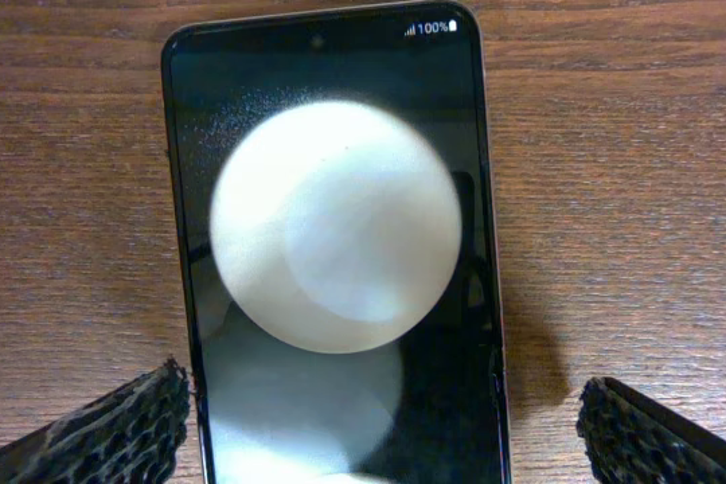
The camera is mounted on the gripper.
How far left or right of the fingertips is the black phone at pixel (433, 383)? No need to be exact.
1 cm to the right.
